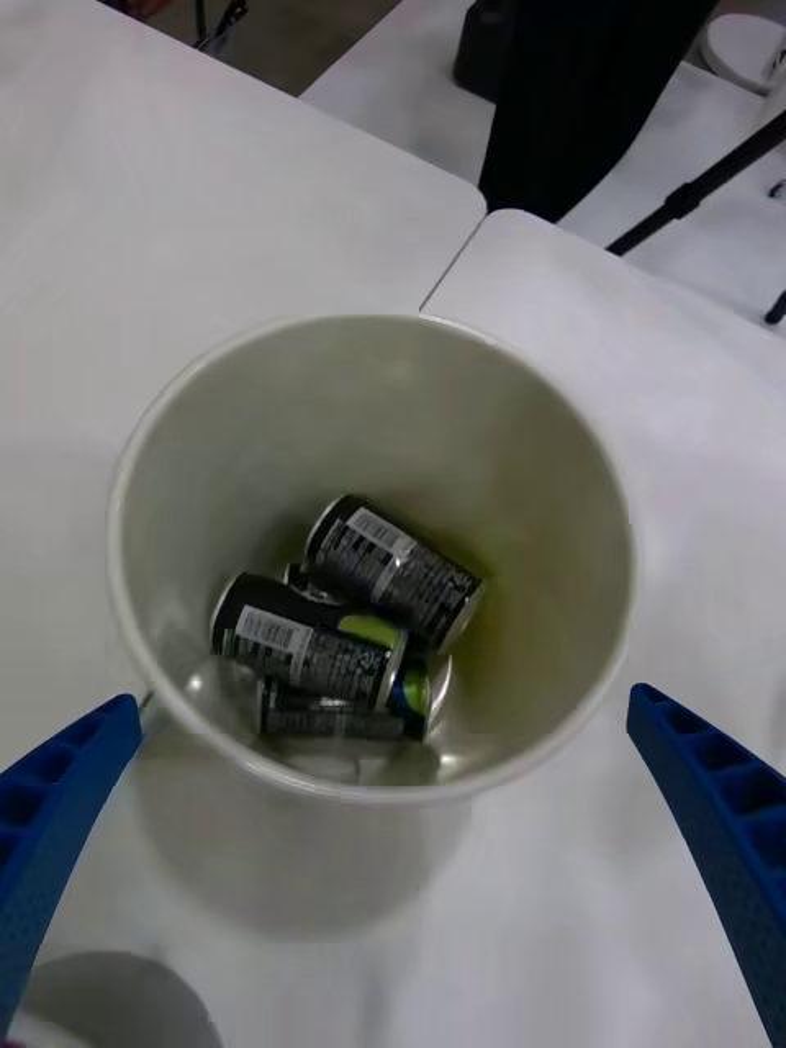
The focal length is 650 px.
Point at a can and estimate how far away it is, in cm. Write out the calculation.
Location: (356, 547)
Edges: (315, 524), (466, 625)
Apparent size = sqrt((466 - 315)^2 + (625 - 524)^2) = 182 px
True size: about 10.8 cm
Distance = focal length * true size / apparent size = 650 * 10.8 / 182 = 38.6 cm
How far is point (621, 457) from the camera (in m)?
0.556
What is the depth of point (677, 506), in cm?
54.3
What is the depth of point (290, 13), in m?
2.020
